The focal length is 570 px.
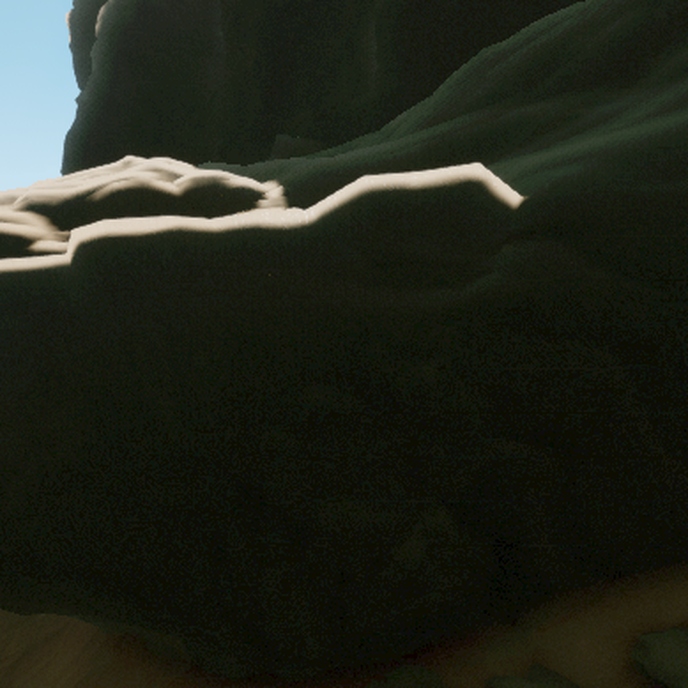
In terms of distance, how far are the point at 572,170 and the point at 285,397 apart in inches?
171

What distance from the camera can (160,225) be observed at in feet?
22.3

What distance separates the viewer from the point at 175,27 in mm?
24096

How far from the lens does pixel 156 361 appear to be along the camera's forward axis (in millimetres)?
7262

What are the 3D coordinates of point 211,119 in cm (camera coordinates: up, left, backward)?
(1041, 622, -2524)

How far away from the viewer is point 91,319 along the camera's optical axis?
7.50m

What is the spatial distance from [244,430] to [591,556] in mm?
5784

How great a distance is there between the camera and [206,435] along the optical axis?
24.4 ft

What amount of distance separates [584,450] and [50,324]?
26.3ft

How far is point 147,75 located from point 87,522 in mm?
22584

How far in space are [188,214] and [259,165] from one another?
12.4 feet

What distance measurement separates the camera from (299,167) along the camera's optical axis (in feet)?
36.7

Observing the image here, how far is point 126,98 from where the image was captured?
24.6m

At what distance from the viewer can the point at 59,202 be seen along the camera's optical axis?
9.50 m

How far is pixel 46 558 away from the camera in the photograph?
7.87 m

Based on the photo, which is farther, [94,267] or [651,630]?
[651,630]

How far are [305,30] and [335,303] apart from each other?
19.4 meters

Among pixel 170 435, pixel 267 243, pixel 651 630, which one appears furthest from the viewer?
pixel 651 630

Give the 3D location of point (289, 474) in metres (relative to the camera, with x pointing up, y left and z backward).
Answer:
(-1.80, 0.80, -7.86)

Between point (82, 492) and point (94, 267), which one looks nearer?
point (94, 267)

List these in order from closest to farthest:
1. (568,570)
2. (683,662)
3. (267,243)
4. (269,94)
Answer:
(267,243)
(683,662)
(568,570)
(269,94)

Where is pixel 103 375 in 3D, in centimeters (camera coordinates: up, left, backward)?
(-43, 331, -736)

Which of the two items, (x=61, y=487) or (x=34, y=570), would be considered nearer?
(x=61, y=487)
